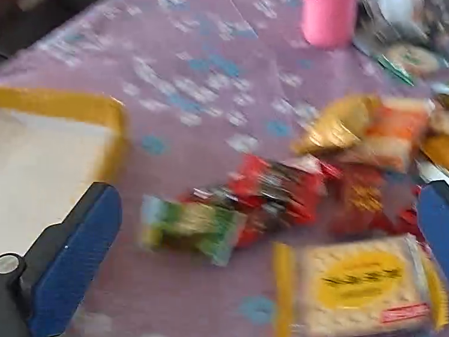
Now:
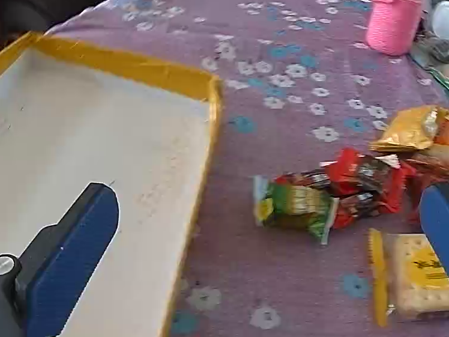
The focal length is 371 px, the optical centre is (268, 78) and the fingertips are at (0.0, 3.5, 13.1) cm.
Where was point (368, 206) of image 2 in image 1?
[276, 219]
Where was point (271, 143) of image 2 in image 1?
[182, 161]
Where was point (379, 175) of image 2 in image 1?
[289, 183]
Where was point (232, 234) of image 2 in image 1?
[127, 259]
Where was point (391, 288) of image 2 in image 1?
[297, 311]
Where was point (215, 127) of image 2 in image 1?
[115, 152]
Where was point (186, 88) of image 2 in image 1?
[93, 116]
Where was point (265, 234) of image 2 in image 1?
[160, 258]
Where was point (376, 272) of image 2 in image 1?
[281, 293]
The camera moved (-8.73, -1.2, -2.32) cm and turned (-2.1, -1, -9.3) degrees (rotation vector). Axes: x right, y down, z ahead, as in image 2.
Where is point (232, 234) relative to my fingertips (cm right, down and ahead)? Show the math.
Same point in image 1: (127, 259)
Lens distortion: too large to triangulate
Estimated depth ≈ 25.6 cm
Right of the camera ≈ -2.6 cm
Down from the camera ≈ 11.5 cm
Offset = (right, down, depth) − fingertips = (-2.6, 11.5, 25.6) − (0.0, 3.5, 13.1) = (-2.6, 8.0, 12.5) cm
Between the fingers? no
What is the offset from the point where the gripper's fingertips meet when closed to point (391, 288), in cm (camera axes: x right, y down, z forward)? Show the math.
Same point in image 1: (297, 311)
Lens distortion: too large to triangulate
Estimated depth ≈ 22.4 cm
Right of the camera ≈ 8.8 cm
Down from the camera ≈ 15.0 cm
Offset = (right, down, depth) − fingertips = (8.8, 15.0, 22.4) − (0.0, 3.5, 13.1) = (8.8, 11.5, 9.3) cm
Between the fingers? no
